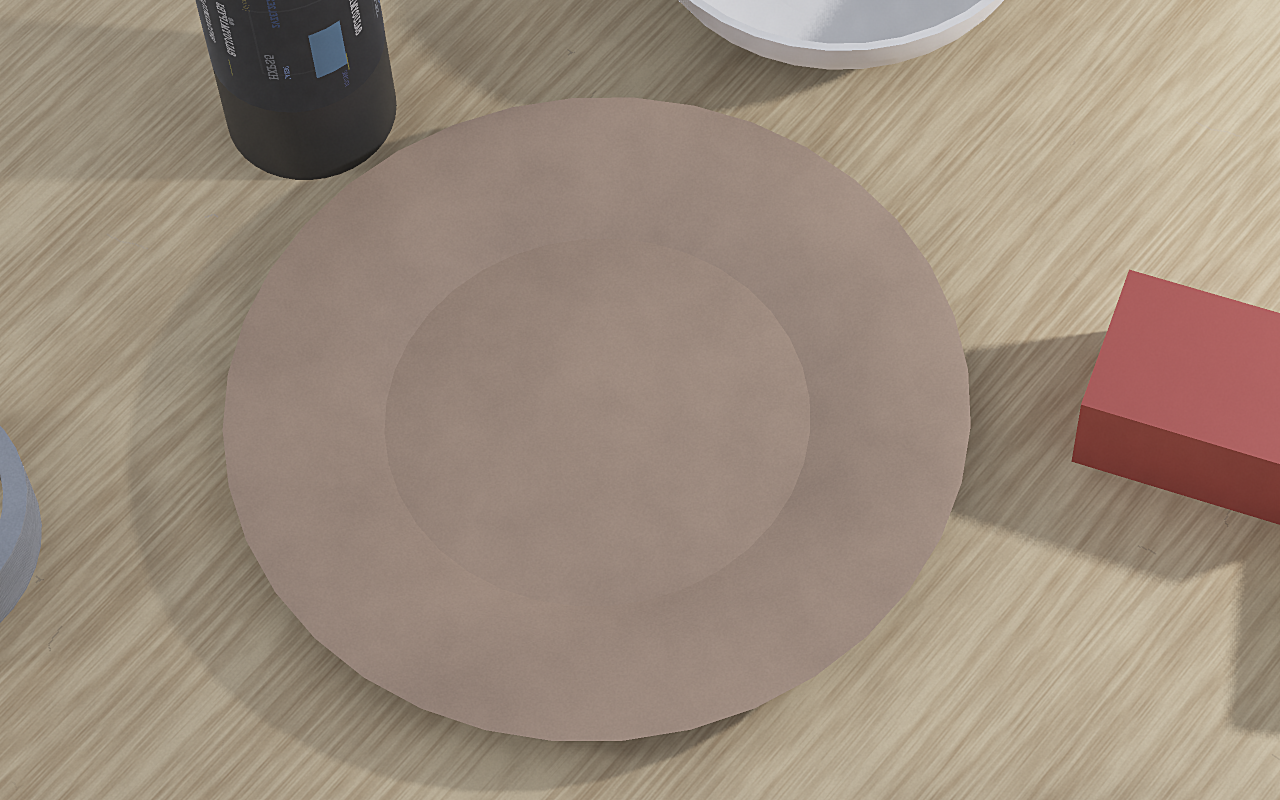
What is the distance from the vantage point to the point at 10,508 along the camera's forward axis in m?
0.999

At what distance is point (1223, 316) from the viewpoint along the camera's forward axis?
100.5cm

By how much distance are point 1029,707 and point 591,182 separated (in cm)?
23.8

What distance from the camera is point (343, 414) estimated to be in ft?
3.382

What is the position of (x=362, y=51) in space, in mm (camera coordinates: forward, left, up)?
(1048, 93, 116)

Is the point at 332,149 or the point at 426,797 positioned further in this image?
the point at 332,149

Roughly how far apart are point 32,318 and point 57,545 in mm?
89

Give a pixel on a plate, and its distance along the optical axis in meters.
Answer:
[596, 419], 1.031 meters

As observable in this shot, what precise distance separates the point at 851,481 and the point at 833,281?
0.076 m

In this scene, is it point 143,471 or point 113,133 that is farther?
point 113,133

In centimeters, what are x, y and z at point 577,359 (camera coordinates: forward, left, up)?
(104.4, 2.1, 1.3)

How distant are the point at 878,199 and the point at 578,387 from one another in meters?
0.127

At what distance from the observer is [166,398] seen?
3.432 ft

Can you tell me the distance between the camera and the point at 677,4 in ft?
3.684

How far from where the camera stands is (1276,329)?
1002 mm

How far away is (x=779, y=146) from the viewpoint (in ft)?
3.518

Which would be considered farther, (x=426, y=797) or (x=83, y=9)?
(x=83, y=9)

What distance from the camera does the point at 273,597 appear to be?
1.007 meters
